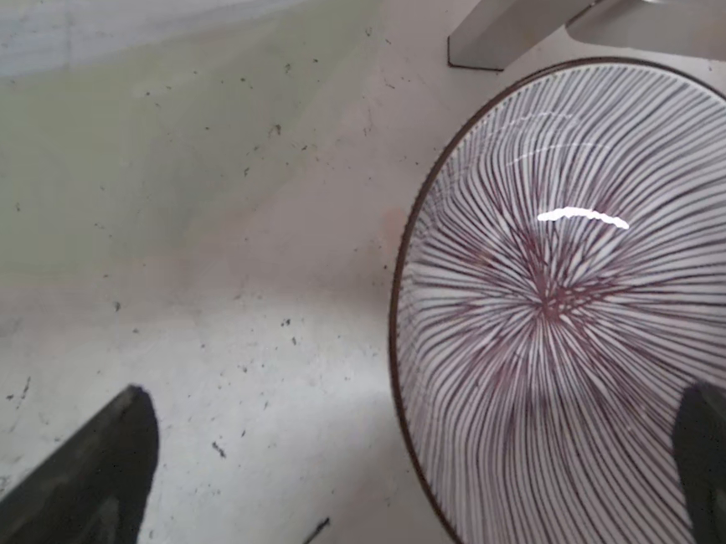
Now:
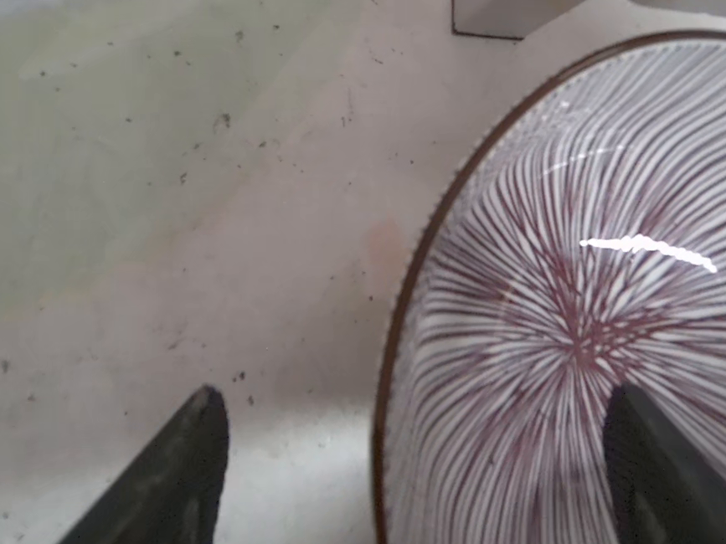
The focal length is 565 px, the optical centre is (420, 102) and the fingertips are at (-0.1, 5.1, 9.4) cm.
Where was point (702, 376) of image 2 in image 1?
[643, 329]
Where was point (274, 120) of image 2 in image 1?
[313, 129]
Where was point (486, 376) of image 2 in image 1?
[473, 322]
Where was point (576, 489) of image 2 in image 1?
[544, 411]
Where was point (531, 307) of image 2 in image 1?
[508, 272]
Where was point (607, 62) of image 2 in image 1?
[546, 78]
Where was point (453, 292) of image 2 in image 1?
[443, 252]
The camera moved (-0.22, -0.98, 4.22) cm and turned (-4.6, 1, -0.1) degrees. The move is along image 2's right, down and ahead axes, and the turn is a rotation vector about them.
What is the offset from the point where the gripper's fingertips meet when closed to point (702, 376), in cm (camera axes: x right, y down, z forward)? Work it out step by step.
In image 1: (643, 329)
Lens distortion: small
Corrected for the turn = (643, 329) rotated by (4.6, -1, 0.1) degrees = (625, 277)
Shift in y = 277 - 376 = -99 px
Pixels from centre = 277 - 102 = 175 px
Depth = (focal length * move down - pixels from centre * move ahead) / shift = (565 * (-0.98) - 175 * 4.22) / (-99) = (-553.7 - 738.5) / (-99) = -1292.2 / (-99) = 13.1 cm
Right of the camera ~ 6.5 cm
Down from the camera ~ 5.9 cm
From the fingertips = (right, down, depth) - fingertips = (6.5, 5.9, 13.1) - (-0.1, 5.1, 9.4) = (6.6, 0.8, 3.7) cm
Between the fingers? no
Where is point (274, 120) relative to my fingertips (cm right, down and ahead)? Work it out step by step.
In image 1: (313, 129)
Lens distortion: small
Corrected for the turn = (313, 129) rotated by (4.6, -1, 0.1) degrees = (303, 83)
Shift in y = 83 - 120 = -37 px
Pixels from centre = 83 - 102 = -19 px
Depth = (focal length * move down - pixels from centre * move ahead) / shift = (565 * (-0.98) - (-19) * 4.22) / (-37) = (-553.7 - (-80.18)) / (-37) = -473.52 / (-37) = 12.8 cm
Right of the camera = (x - centre x) * depth / focal length = (274 - 420) * 12.8 / 565 = -3.3 cm
Down from the camera = (y - centre y) * depth / focal length = (120 - 102) * 12.8 / 565 = 0.4 cm
From the fingertips = (right, down, depth) - fingertips = (-3.3, 0.4, 12.8) - (-0.1, 5.1, 9.4) = (-3.2, -4.7, 3.4) cm
Between the fingers? no
